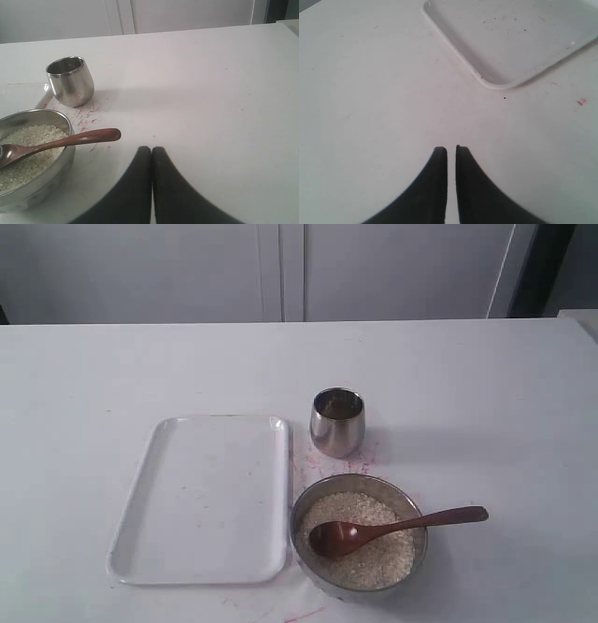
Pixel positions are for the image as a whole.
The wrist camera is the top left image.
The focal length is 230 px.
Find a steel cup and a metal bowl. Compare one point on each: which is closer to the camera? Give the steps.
Steel cup: pixel (70, 81), depth ≈ 40.6 cm
Metal bowl: pixel (56, 163), depth ≈ 25.2 cm
Depths: 25.2 < 40.6
Answer: metal bowl
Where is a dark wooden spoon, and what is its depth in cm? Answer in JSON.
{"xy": [70, 139], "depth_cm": 26.6}
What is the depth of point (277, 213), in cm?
25.1
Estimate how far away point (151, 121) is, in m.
0.398
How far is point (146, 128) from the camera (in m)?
0.384
